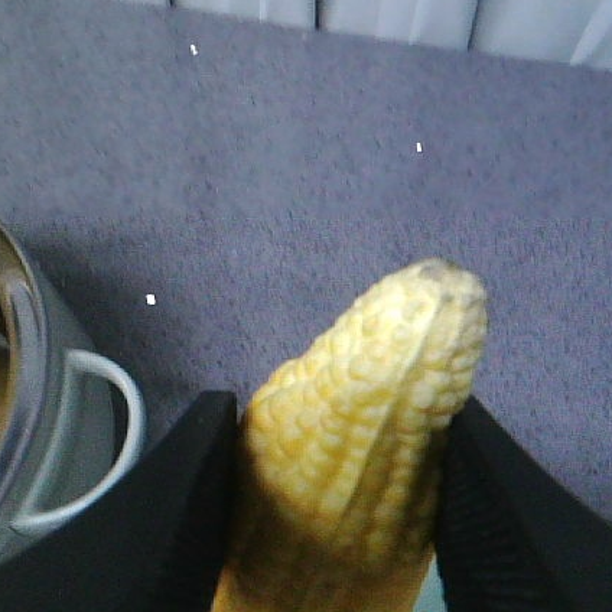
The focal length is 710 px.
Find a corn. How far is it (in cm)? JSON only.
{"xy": [344, 426], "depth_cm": 9.9}
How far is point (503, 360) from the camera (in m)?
0.460
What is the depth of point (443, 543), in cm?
10.8
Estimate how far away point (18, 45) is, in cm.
58.3
